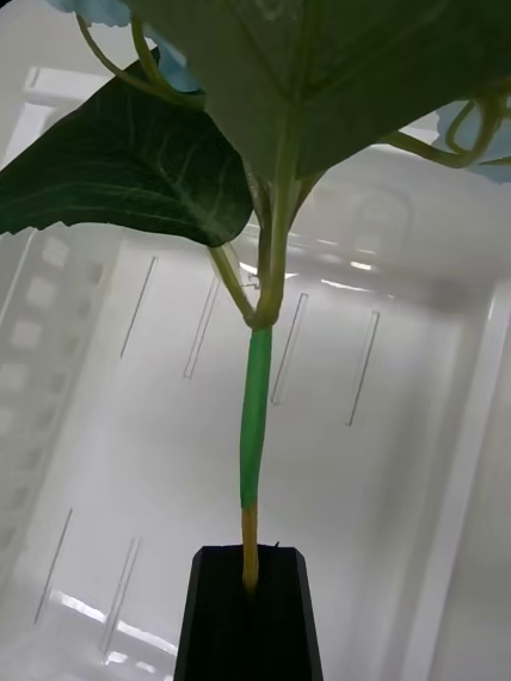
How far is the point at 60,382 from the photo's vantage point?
1.012ft

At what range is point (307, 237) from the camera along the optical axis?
1.040 feet

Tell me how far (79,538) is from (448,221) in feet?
1.05

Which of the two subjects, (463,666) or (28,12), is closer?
(463,666)

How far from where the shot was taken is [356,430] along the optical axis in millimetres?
297

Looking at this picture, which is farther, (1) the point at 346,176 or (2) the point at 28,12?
(2) the point at 28,12

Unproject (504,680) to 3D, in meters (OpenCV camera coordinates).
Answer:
(0.140, 0.192, 0.268)

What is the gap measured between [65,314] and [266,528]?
18.5 cm

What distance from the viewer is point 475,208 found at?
30.5cm

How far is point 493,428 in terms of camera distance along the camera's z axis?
287 millimetres

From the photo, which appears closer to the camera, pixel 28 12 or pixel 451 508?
pixel 451 508

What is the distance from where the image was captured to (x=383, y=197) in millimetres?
315

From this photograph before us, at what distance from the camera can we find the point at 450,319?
29.9 cm

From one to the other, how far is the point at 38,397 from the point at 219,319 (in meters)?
0.12

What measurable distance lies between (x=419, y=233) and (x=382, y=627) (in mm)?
245

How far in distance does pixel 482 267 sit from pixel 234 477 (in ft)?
0.69

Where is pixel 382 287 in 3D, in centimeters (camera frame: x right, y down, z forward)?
(8.3, -3.5, 30.7)

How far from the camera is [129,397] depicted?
1.047 ft

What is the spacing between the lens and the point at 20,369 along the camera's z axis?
0.886 feet

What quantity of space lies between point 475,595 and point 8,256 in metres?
0.32

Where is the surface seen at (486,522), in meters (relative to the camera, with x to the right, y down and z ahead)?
(0.137, 0.108, 0.281)
